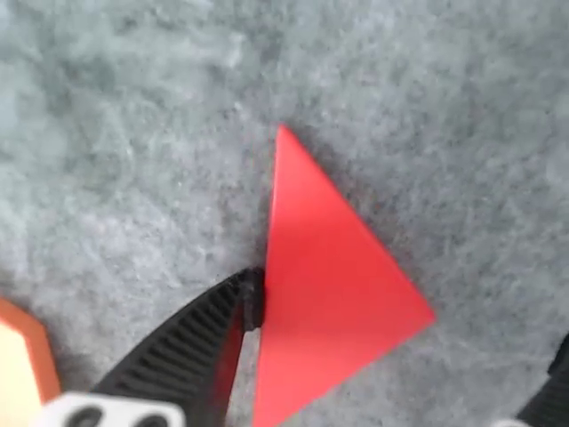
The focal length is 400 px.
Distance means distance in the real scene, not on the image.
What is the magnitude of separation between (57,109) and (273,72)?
0.055 metres

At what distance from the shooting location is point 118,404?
7.3cm

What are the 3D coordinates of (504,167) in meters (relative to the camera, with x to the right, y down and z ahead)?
(0.059, -0.011, 0.107)

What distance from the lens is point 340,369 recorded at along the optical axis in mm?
117

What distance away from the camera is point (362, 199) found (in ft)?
0.358

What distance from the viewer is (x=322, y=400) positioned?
0.128 meters

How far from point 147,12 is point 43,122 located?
38 mm

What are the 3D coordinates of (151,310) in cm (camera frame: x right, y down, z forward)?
(-3.7, 2.9, 11.7)

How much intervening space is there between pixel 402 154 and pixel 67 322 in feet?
0.347

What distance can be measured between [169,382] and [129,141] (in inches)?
2.31

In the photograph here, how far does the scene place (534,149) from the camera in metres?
0.106

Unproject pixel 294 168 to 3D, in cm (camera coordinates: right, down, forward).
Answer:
(0.4, -1.0, 10.2)

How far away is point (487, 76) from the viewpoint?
10.1 cm

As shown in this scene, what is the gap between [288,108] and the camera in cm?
10.2

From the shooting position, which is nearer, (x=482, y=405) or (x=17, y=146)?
(x=17, y=146)

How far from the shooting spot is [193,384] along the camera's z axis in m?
0.082

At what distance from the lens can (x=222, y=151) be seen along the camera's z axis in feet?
0.343

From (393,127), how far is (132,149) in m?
0.067

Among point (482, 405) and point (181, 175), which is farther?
point (482, 405)

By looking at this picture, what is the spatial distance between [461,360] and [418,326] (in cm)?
2.4
